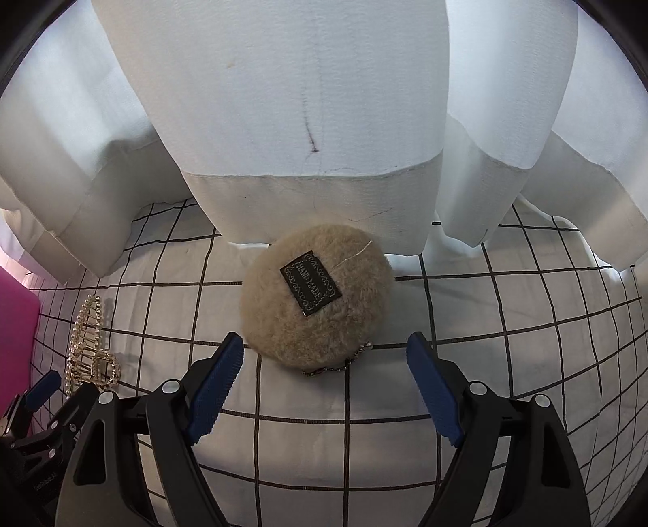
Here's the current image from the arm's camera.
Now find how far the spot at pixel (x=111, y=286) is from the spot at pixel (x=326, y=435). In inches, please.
8.4 in
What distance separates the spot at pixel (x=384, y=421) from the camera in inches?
4.2 in
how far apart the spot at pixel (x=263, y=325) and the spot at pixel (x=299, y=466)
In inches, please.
3.1 in
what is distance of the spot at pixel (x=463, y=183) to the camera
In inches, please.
4.1 in
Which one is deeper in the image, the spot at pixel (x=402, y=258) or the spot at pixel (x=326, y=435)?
the spot at pixel (x=402, y=258)
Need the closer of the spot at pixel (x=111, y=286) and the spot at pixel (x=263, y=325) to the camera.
the spot at pixel (x=263, y=325)
